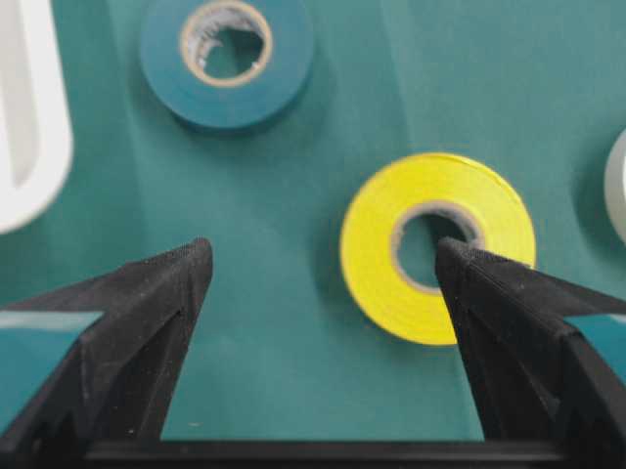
The estimated depth of the teal roll @ [226, 103] from the camera is 9.8 inches.
The yellow roll @ [377, 245] is at a depth of 9.4 inches.
The teal roll @ [226, 103] and the yellow roll @ [377, 245] sit about 3.3 inches from each other.
In camera coordinates, point [334, 147] has a depth of 10.4 inches.
Point [214, 113] sits 9.8 inches from the camera.
The scene depth at point [528, 212] is 10.1 inches.
